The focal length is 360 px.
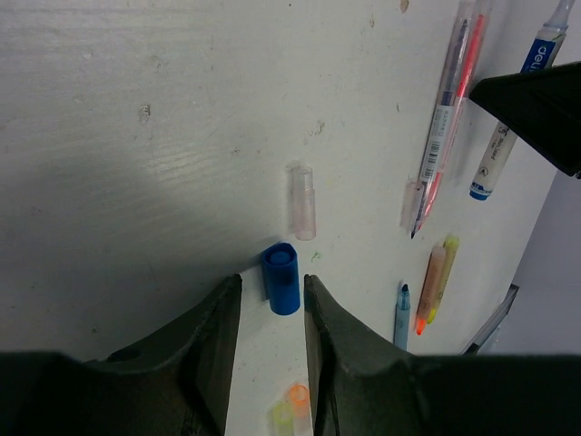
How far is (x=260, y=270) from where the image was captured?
16.0 cm

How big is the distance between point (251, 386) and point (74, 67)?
0.550ft

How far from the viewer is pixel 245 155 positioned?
0.129 meters

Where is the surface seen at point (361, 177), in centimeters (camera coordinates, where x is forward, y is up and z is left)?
(18.7, 2.3, -3.5)

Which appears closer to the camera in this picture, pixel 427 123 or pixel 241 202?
pixel 241 202

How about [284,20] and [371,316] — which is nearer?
[284,20]

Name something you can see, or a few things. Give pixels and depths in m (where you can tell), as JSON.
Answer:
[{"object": "clear cap", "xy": [301, 199]}, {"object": "white table", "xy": [137, 136], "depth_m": 0.100}, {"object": "small blue pen cap", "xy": [282, 279], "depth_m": 0.154}]

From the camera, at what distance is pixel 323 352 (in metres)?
0.076

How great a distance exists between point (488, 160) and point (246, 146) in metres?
0.205

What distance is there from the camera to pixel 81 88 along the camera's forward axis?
0.086 metres

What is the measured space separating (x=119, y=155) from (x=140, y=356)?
5.7cm

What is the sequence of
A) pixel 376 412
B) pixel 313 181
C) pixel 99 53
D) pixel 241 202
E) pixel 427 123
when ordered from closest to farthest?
pixel 376 412, pixel 99 53, pixel 241 202, pixel 313 181, pixel 427 123

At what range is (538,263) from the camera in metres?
0.694

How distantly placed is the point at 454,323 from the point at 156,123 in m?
0.481

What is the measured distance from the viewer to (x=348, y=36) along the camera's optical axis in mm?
141

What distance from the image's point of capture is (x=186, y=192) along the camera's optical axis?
0.118 metres

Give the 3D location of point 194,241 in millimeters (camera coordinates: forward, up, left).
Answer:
(128, -7, 37)

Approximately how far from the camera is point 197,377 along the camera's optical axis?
71 millimetres
